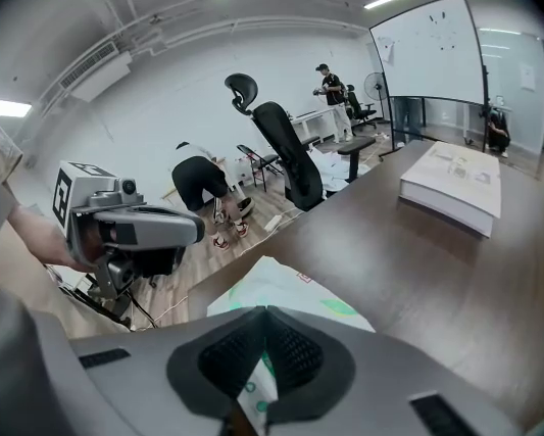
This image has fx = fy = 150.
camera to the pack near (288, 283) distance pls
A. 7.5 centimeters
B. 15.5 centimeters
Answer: B. 15.5 centimeters
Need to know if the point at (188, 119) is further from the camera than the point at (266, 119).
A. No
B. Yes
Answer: B. Yes
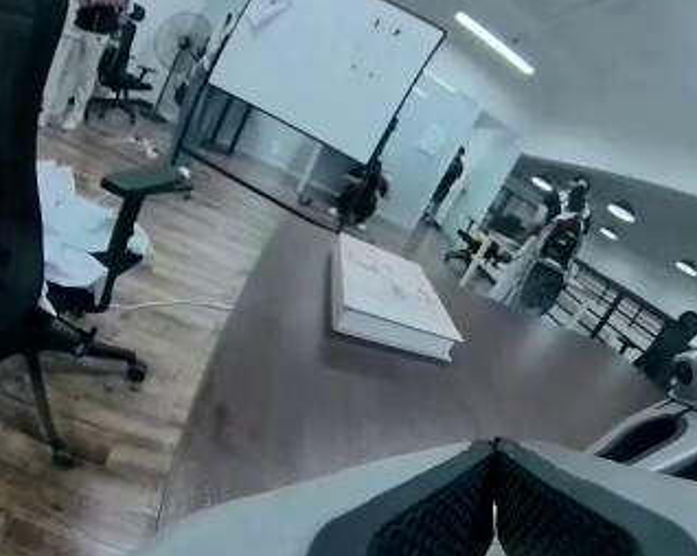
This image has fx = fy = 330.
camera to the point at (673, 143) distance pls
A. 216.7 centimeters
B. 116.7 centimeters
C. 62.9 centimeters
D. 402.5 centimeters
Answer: A. 216.7 centimeters
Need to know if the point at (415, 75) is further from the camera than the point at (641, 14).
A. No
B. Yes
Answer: A. No
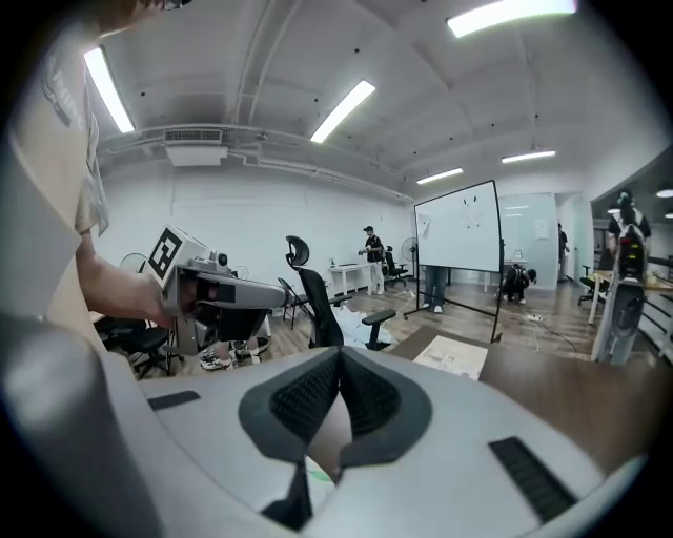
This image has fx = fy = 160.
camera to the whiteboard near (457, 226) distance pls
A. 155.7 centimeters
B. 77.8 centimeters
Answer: A. 155.7 centimeters
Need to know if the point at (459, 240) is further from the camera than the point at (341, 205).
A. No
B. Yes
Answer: A. No
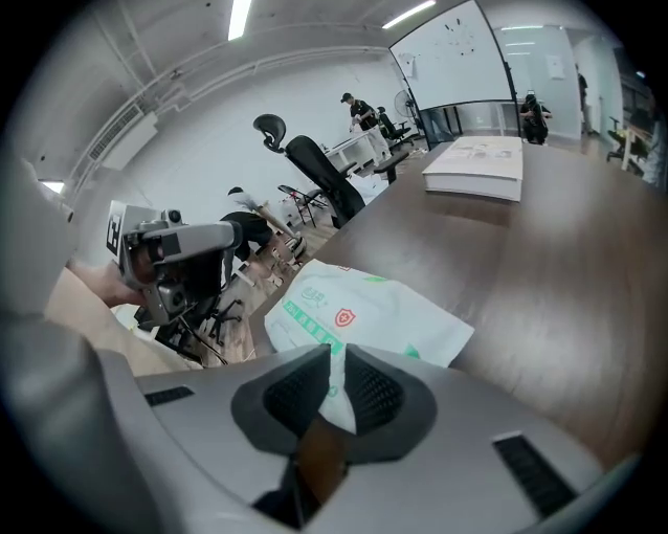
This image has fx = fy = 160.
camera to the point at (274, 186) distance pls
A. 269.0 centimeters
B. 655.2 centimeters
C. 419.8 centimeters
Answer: A. 269.0 centimeters
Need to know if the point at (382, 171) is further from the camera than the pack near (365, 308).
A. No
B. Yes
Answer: B. Yes
